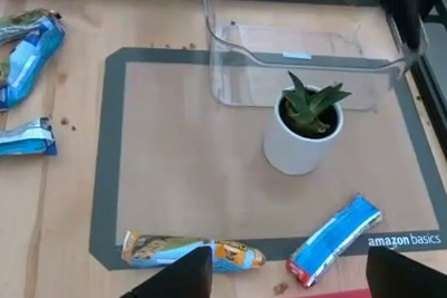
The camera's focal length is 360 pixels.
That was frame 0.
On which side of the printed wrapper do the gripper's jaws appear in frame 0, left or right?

right

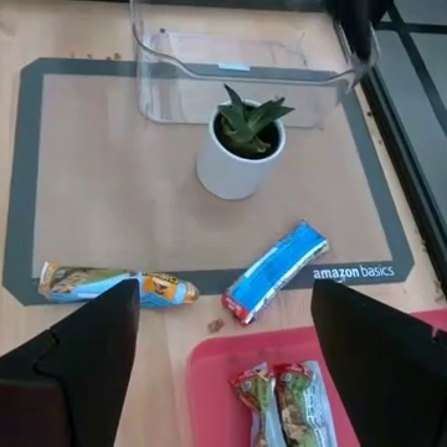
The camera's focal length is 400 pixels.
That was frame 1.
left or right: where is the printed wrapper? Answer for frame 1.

left

